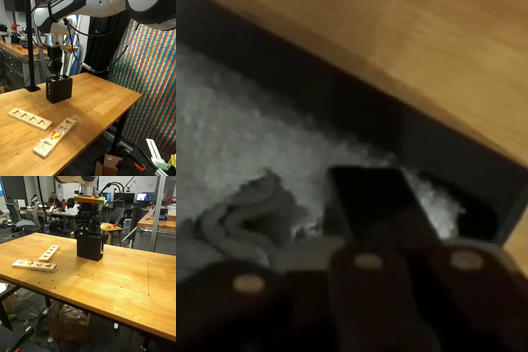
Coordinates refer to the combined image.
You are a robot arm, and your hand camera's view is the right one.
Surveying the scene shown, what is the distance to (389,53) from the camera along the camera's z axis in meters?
0.307

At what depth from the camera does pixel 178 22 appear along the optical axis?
0.155 metres

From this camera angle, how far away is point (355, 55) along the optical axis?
0.305 meters

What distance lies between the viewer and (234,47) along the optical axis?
0.523ft
